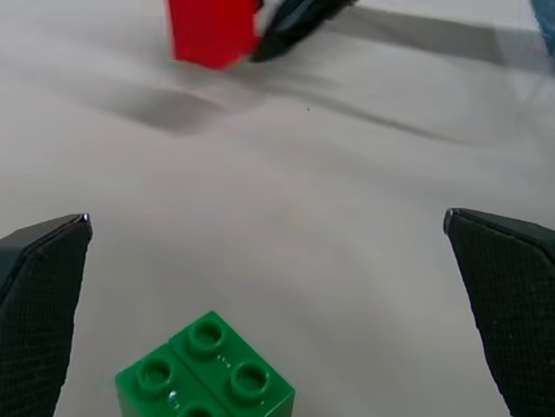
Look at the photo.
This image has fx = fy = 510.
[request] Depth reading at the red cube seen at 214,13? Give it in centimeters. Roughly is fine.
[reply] 24
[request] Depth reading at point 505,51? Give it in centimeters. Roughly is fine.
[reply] 37
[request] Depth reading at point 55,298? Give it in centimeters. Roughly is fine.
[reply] 8
